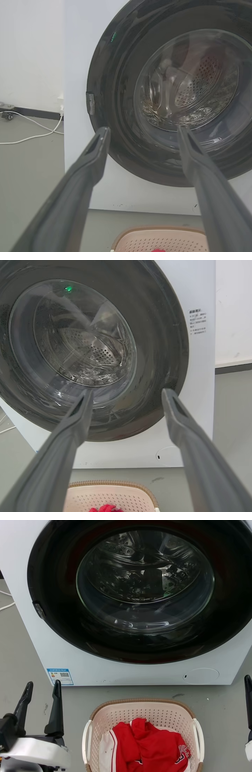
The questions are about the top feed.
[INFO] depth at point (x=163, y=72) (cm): 39.1
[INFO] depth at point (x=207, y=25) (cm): 29.7
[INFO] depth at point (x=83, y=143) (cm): 47.1
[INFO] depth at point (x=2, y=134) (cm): 99.3
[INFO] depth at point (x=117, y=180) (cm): 54.5
